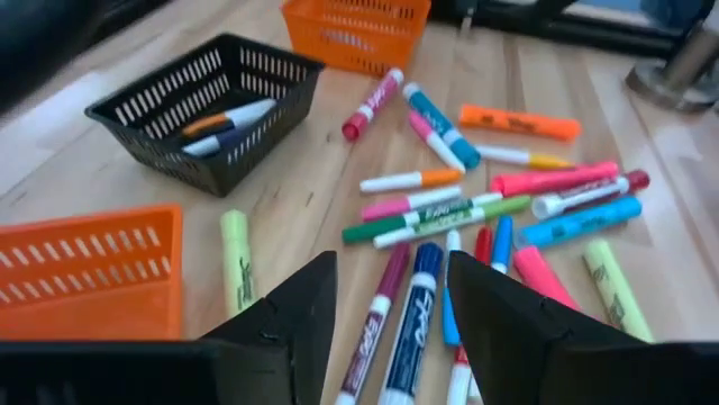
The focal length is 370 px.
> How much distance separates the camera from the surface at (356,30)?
Around 38.3 cm.
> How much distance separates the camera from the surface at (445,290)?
Around 23.2 cm.
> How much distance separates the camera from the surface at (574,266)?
Around 26.2 cm.
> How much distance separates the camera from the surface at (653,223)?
Around 29.8 cm.
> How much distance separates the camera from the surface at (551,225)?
Around 26.5 cm.
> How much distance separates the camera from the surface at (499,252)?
Around 25.2 cm.
